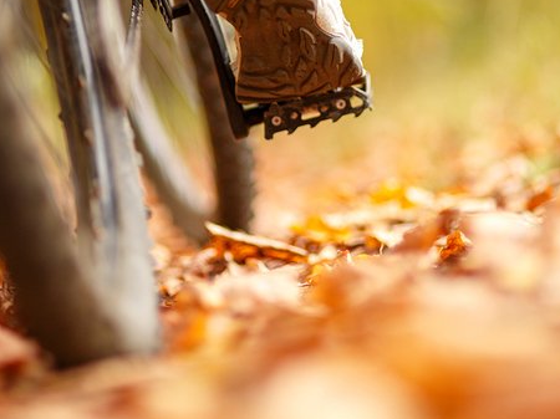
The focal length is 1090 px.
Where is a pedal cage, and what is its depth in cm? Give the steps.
Location: (316, 108)
Endpoints: (264, 123), (371, 93)
Apparent size = sqrt((371 - 264)^2 + (123 - 93)^2) = 111 px
Actual size ≈ 9.5 cm
Depth = focal length * actual size / apparent size = 1090 * 9.5 / 111 = 93.3 cm
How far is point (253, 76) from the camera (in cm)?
89.9
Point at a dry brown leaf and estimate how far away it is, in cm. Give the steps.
Location: (254, 246)
Endpoints: (212, 236), (308, 257)
Apparent size = sqrt((308 - 212)^2 + (257 - 236)^2) = 98 px
Actual size ≈ 8.6 cm
Depth = focal length * actual size / apparent size = 1090 * 8.6 / 98 = 95.7 cm
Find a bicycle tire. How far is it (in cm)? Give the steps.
Location: (222, 137)
Endpoints: (192, 20), (244, 229)
Apparent size = sqrt((244 - 192)^2 + (229 - 20)^2) = 215 px
Actual size ≈ 22.1 cm
Depth = focal length * actual size / apparent size = 1090 * 22.1 / 215 = 112.0 cm
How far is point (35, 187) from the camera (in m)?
0.616
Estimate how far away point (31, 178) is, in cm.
61.6
